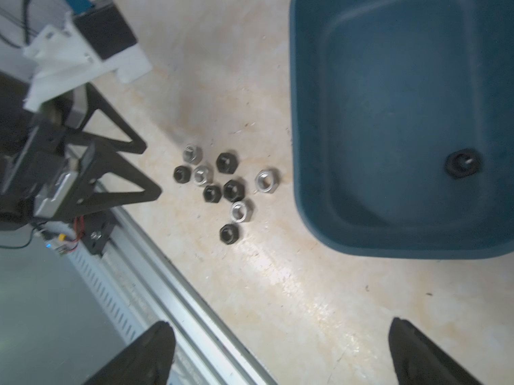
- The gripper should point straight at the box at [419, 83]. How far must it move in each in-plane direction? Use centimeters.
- 12.6 cm to the right, 8.0 cm up
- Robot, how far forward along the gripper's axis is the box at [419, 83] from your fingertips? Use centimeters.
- approx. 17.3 cm
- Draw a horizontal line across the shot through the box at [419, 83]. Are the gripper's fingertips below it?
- yes
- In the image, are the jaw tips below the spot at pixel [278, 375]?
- no
